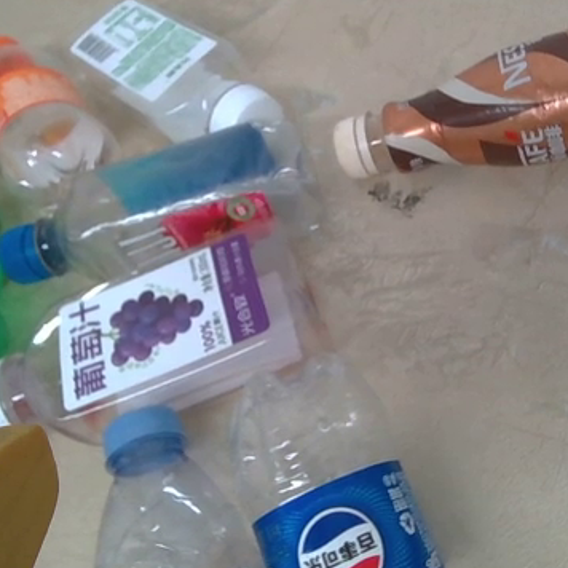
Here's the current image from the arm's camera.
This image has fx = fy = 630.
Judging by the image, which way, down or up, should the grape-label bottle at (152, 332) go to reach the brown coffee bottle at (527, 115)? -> up
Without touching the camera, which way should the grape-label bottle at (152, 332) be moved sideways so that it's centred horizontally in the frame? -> right
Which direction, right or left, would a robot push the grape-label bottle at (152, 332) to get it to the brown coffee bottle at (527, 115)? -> right
